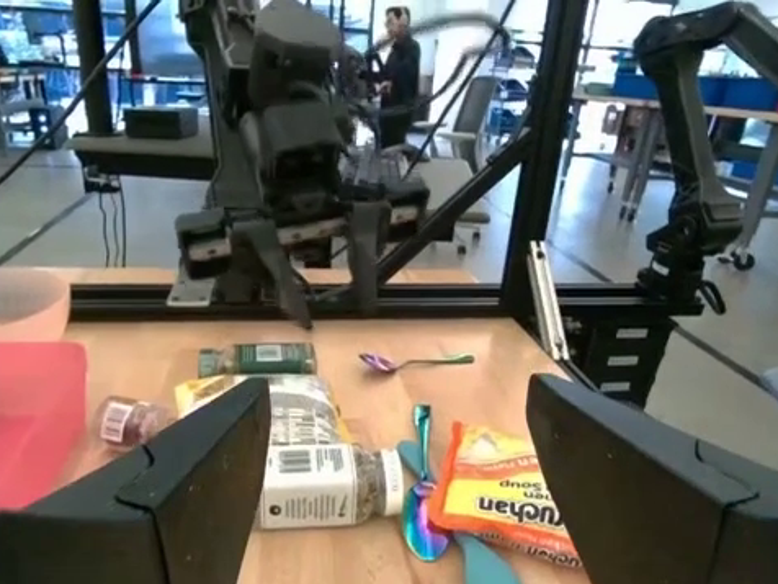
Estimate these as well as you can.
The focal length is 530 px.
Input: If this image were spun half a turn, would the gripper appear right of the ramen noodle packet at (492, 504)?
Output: Yes.
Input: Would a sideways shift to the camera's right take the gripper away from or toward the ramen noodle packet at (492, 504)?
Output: Toward.
